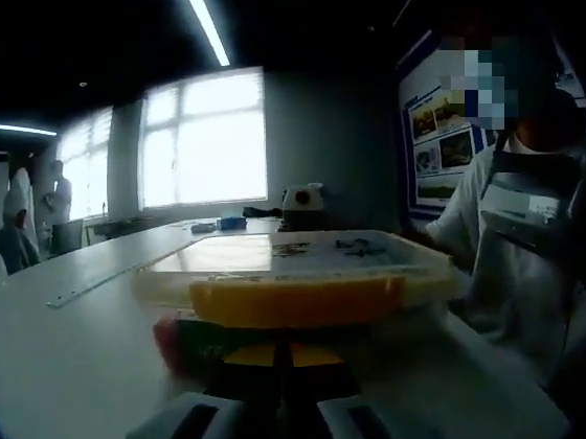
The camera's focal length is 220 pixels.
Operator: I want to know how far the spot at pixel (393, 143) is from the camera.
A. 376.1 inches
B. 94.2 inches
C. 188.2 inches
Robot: B
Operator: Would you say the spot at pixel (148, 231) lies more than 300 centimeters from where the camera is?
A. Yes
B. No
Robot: B
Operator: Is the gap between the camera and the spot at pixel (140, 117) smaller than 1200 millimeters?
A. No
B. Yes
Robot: A
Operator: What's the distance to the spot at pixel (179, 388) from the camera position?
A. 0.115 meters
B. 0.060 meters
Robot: A
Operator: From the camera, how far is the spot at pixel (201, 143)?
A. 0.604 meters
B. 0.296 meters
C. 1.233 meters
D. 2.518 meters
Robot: D
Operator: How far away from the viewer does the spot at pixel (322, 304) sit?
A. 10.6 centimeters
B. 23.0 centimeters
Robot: A
